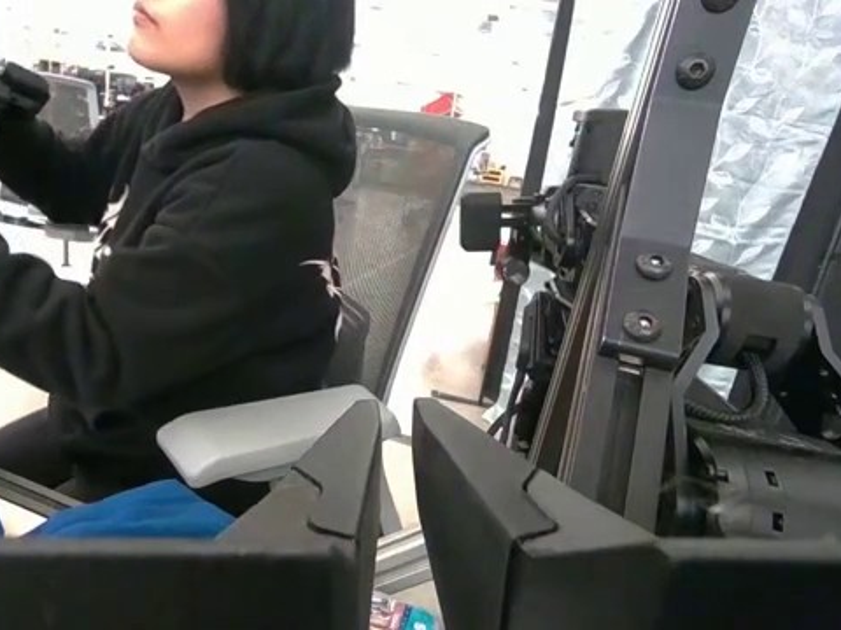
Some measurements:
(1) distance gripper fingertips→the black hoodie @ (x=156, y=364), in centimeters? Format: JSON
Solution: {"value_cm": 33.7}
